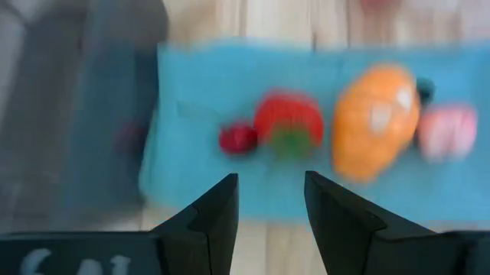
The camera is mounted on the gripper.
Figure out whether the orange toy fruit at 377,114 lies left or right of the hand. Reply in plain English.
That's right.
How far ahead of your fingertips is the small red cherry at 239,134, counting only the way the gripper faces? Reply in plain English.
The small red cherry at 239,134: 4.4 cm.
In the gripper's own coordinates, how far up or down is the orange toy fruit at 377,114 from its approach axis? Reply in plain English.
In the end effector's frame, the vertical correction needed to align with the orange toy fruit at 377,114 is 2.4 cm up.
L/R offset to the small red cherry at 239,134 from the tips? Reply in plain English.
Roughly 1.5 cm to the left for the small red cherry at 239,134.
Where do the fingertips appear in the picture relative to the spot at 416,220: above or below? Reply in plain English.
In the picture, the fingertips are above the spot at 416,220.
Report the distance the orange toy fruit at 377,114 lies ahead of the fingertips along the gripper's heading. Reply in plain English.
Approximately 2.9 cm.
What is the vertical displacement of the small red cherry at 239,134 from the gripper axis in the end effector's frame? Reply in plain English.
Around 0.8 cm up, I think.
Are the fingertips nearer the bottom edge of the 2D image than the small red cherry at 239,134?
Yes.
